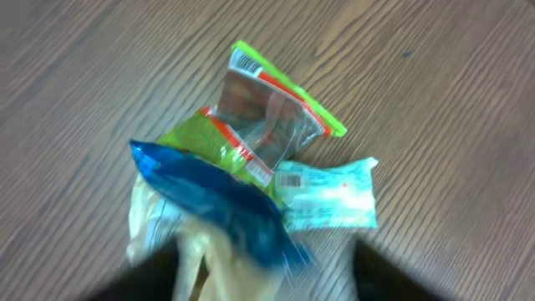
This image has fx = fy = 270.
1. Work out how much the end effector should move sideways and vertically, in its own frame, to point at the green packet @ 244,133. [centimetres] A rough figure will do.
2 centimetres to the left, then 2 centimetres down
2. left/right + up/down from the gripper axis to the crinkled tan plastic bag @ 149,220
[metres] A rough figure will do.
0.11 metres to the left, then 0.10 metres down
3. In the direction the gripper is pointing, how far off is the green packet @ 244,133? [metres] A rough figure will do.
0.17 metres
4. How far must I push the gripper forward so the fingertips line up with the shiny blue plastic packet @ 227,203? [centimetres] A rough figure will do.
14 centimetres
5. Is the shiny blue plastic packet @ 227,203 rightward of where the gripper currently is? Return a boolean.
False
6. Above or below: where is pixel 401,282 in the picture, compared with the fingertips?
Below
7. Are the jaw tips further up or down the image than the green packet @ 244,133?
Down
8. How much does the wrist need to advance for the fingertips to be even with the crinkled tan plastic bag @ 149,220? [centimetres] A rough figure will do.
14 centimetres
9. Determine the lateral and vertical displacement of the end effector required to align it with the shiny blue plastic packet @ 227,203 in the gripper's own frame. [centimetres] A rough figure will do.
4 centimetres to the left, then 8 centimetres down
